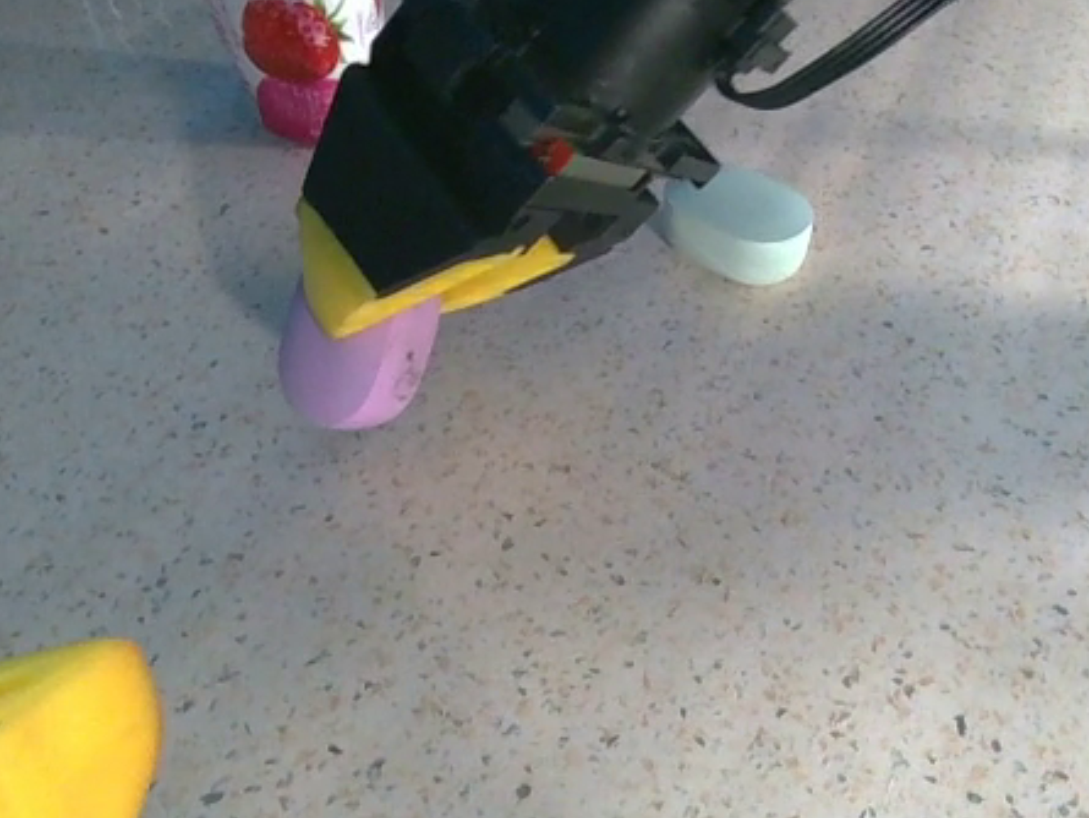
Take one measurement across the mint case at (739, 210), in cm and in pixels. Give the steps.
Physical span ≈ 4.4 cm
Edge pixels: (709, 271), (759, 172)
Span in the image = √((759 - 709)² + (271 - 172)²) = 111 px
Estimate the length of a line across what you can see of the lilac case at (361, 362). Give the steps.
Physical span ≈ 4.3 cm
Edge pixels: (279, 353), (425, 369)
Span in the image = √((425 - 279)² + (369 - 353)²) = 147 px
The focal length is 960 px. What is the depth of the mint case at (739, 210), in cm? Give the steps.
Distance = focal length · physical span / span in the image = 960 · 4.4 / 111 = 38.1 cm
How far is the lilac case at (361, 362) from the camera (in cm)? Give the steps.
Distance = focal length · physical span / span in the image = 960 · 4.3 / 147 = 28.1 cm
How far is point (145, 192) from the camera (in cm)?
40.2
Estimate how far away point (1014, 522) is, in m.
0.284
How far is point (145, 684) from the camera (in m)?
0.094
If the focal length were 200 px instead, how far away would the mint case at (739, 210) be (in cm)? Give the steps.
Distance = focal length · physical span / span in the image = 200 · 4.4 / 111 = 7.9 cm
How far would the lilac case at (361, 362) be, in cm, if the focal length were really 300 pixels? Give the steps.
Distance = focal length · physical span / span in the image = 300 · 4.3 / 147 = 8.8 cm
